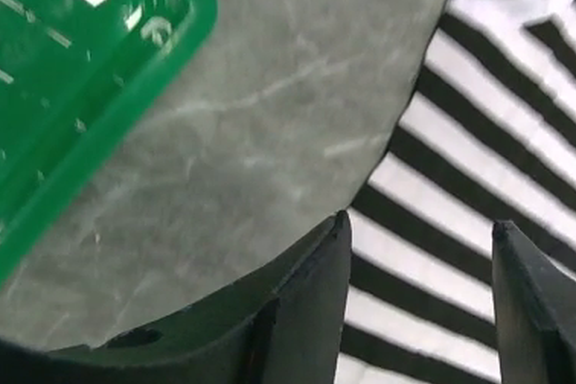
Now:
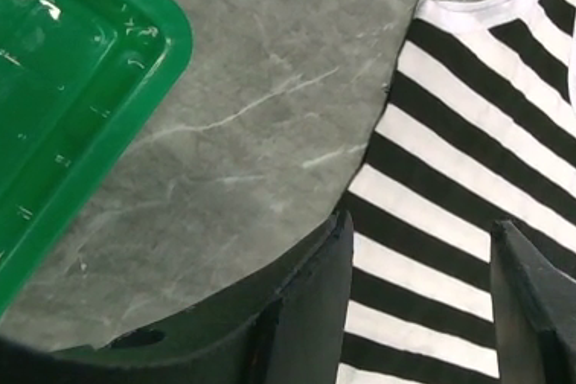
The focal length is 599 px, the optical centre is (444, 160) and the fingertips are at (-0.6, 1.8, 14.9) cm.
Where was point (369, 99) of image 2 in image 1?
[394, 89]
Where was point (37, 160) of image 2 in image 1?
[57, 126]
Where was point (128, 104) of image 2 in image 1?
[148, 72]
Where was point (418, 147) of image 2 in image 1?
[442, 142]
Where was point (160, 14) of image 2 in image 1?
out of view
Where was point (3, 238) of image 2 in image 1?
[14, 203]
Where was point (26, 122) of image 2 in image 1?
[50, 87]
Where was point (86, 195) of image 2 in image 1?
[99, 163]
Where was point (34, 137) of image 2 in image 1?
[56, 103]
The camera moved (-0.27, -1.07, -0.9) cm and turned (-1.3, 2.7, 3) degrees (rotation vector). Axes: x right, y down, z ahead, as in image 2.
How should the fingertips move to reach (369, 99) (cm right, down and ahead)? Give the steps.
In image 1: (394, 89)
Lens distortion: small
Without the rotation = (394, 89) rotated by (1.3, -2.7, -3) degrees = (361, 78)
Shift in y = 78 - 99 = -21 px
Pixels from centre = 78 - 160 = -82 px
Depth = (focal length × move down - pixels from centre × move ahead) / shift = (599 × (-1.07) - (-82) × (-0.9)) / (-21) = (-640.93 - 73.8) / (-21) = -714.73 / (-21) = 34.0 cm
Right of the camera = (x - centre x) × depth / focal length = (369 - 444) × 34.0 / 599 = -4.3 cm
Down from the camera = (y - centre y) × depth / focal length = (99 - 160) × 34.0 / 599 = -3.5 cm
From the fingertips = (right, down, depth) - fingertips = (-4.3, -3.5, 34.0) - (-0.6, 1.8, 14.9) = (-3.7, -5.3, 19.1) cm
Would the fingertips close on that exact spot? no
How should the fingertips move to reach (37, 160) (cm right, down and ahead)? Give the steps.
In image 1: (57, 126)
Lens distortion: small
Without the rotation = (57, 126) rotated by (1.3, -2.7, -3) degrees = (14, 133)
Shift in y = 133 - 160 = -27 px
Pixels from centre = 133 - 160 = -27 px
Depth = (focal length × move down - pixels from centre × move ahead) / shift = (599 × (-1.07) - (-27) × (-0.9)) / (-27) = (-640.93 - 24.3) / (-27) = -665.23 / (-27) = 24.6 cm
Right of the camera ≈ -17.0 cm
Down from the camera ≈ 0.0 cm
From the fingertips = (right, down, depth) - fingertips = (-17.0, 0.0, 24.6) - (-0.6, 1.8, 14.9) = (-16.4, -1.8, 9.7) cm
Would the fingertips close on that exact spot? no
